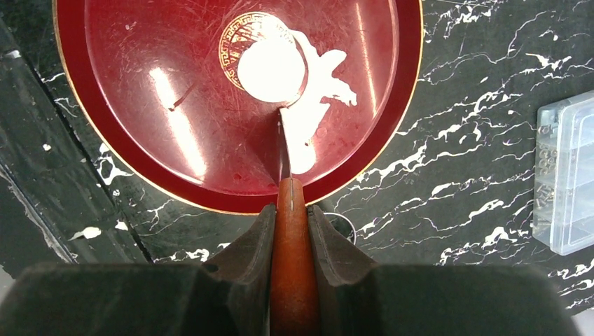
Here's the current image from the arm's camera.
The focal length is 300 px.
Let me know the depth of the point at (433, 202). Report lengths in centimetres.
The camera is 38 cm from the point at (433, 202).
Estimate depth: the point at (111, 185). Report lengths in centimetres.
About 29 cm from the camera.
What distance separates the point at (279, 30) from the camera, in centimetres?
It's 27 cm away.
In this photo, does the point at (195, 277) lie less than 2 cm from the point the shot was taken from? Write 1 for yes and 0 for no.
0
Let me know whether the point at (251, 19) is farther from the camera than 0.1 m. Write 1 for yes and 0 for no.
1
